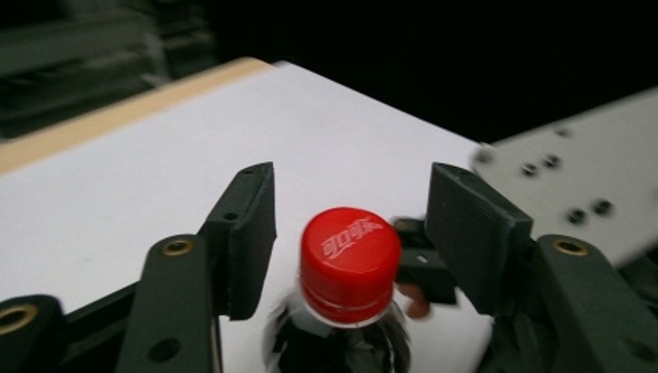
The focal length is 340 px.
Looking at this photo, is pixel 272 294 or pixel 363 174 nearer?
pixel 272 294

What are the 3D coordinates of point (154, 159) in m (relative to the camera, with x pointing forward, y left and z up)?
(0.417, 0.217, 0.034)

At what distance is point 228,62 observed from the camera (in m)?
1.420

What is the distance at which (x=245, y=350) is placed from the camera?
0.867 ft

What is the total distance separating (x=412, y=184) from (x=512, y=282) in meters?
0.352

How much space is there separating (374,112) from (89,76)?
5.853 ft

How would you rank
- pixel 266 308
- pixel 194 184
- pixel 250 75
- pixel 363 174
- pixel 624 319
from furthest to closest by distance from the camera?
pixel 250 75 → pixel 363 174 → pixel 194 184 → pixel 266 308 → pixel 624 319

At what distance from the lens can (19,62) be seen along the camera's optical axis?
1275 millimetres

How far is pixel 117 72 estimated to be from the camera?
5.746 ft

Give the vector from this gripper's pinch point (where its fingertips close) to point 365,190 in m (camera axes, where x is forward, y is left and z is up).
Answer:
(0.296, -0.034, -0.002)

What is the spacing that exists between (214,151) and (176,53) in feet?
6.137

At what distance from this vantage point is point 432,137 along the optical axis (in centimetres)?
50.4

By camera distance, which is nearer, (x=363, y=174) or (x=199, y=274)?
(x=199, y=274)

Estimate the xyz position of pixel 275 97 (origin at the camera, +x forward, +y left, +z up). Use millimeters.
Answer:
(549, 88, 146)

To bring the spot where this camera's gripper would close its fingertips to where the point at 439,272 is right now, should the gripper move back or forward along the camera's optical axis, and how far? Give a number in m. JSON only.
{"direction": "forward", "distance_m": 0.057}

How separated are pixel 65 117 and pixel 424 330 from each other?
1.732m

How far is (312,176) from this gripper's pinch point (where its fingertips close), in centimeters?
30.9

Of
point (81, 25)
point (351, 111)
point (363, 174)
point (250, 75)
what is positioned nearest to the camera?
point (363, 174)

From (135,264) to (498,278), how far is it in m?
0.322

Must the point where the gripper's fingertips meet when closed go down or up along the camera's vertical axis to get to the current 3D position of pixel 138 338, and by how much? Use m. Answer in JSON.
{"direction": "down", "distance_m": 0.020}

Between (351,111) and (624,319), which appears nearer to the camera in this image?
(624,319)

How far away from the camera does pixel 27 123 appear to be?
54.48 inches

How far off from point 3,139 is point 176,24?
1.133 meters

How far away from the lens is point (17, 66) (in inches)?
50.30

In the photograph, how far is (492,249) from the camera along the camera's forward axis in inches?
3.13

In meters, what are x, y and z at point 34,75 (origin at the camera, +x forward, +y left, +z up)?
(1.618, 1.425, 0.539)

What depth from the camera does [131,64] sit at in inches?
71.94
